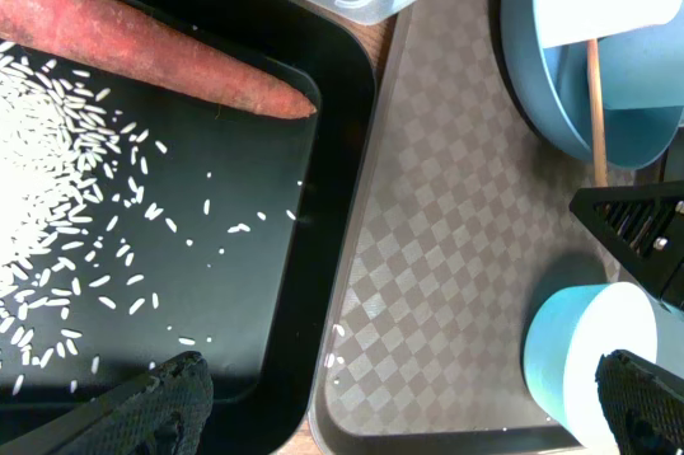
**Question:** Do we move right or left to line up with the light blue cup at (595,320)?
**Answer:** right

**Question:** What's the camera's distance to the light blue cup at (595,320), in mm?
**Answer:** 275 millimeters

**Question:** how much left or right till im lined up with the carrot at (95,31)
In mm, please.
**Answer:** left 105 millimeters

**Question:** In gripper coordinates, how is the black tray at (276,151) offset from the fingertips, in mm?
**Answer:** left 60 millimeters, up 17 millimeters, forward 123 millimeters

**Question:** How much more must the gripper move forward for its fingers to be level with the carrot, in mm?
**Answer:** 86 millimeters

